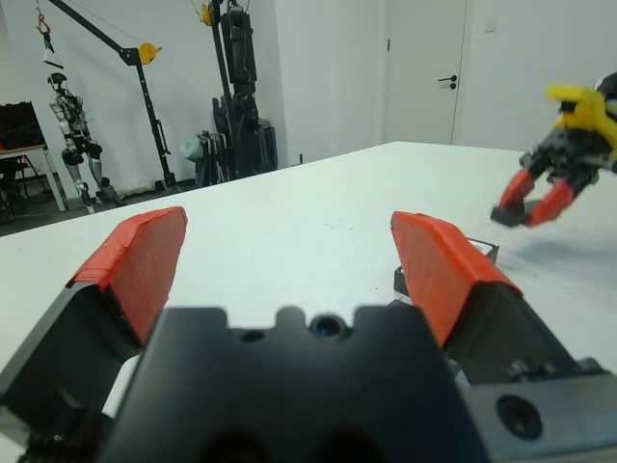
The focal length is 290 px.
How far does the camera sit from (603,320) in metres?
0.22

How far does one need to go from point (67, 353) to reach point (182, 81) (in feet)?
10.97

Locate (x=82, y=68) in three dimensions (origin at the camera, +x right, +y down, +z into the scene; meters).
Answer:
(-1.742, -1.457, 2.396)

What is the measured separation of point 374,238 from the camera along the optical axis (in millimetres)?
379

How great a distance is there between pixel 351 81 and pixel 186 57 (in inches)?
63.36

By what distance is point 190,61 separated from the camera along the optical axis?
278.8 cm

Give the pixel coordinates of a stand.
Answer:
(150, 109)

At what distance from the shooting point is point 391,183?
600mm

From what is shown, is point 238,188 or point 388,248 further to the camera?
point 238,188

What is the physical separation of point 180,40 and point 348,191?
2999 millimetres

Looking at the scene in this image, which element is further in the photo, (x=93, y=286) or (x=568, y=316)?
(x=568, y=316)

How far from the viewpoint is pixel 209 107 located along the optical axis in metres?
3.00

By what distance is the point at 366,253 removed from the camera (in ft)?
1.14

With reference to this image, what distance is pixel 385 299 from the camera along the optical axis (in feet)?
0.88

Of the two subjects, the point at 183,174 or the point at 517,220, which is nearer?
the point at 517,220

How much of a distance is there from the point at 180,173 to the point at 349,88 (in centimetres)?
194.6

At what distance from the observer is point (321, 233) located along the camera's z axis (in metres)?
0.40

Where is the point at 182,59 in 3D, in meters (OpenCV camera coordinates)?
(-1.025, -1.749, 2.757)
